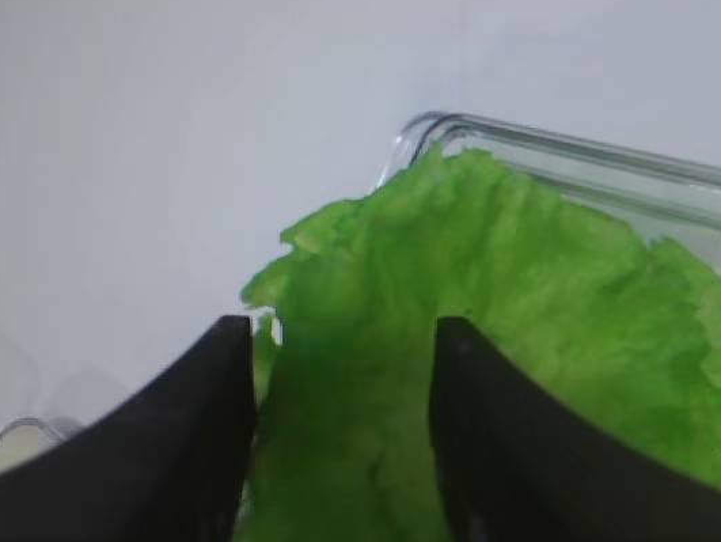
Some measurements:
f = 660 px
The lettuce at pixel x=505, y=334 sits 0.15 m from the camera.
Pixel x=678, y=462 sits 0.14 m from the camera.
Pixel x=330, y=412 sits 0.12 m from the camera.
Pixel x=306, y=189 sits 0.26 m from the camera.
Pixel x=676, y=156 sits 0.19 m from the camera.
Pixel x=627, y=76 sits 0.20 m from the camera.
